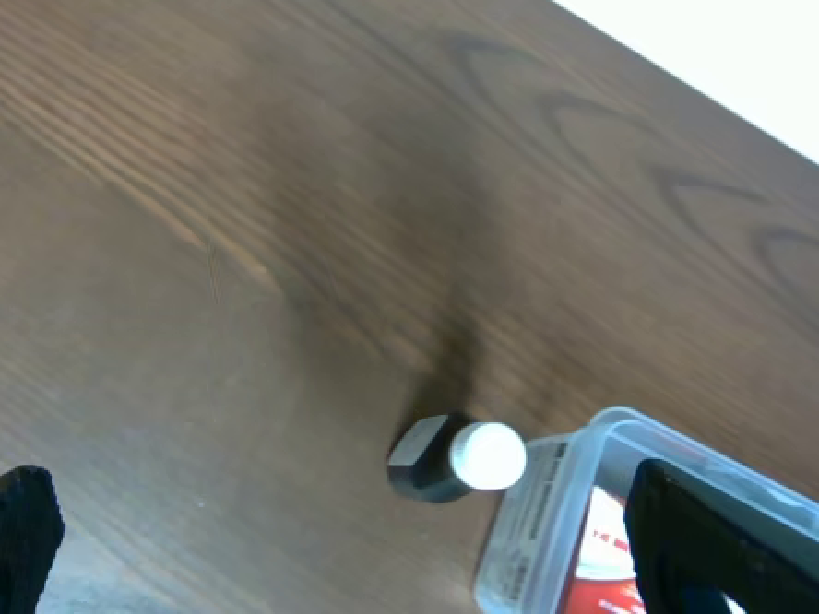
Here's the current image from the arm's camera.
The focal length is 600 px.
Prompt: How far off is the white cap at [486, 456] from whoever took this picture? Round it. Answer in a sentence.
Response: I'd say 27 centimeters.

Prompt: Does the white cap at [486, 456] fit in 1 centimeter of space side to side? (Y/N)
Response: N.

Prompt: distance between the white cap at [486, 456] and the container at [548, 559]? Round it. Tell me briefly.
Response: Just about 7 centimeters.

